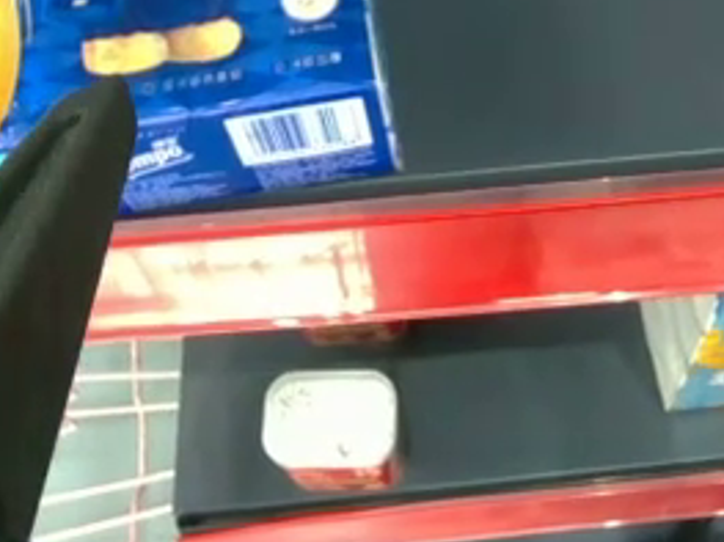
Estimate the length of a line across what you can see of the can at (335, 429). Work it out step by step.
Actual span: about 8.7 cm
Edges: (262, 429), (397, 429)
Span in pixels = 397 - 262 = 135 px
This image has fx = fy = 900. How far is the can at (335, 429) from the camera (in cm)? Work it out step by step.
Depth = focal length * actual span / span in pixels = 900 * 8.7 / 135 = 58.0 cm
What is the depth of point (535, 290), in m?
0.311
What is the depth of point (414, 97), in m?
0.298
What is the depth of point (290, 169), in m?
0.270
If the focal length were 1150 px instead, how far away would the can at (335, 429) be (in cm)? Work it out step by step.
Depth = focal length * actual span / span in pixels = 1150 * 8.7 / 135 = 74.1 cm
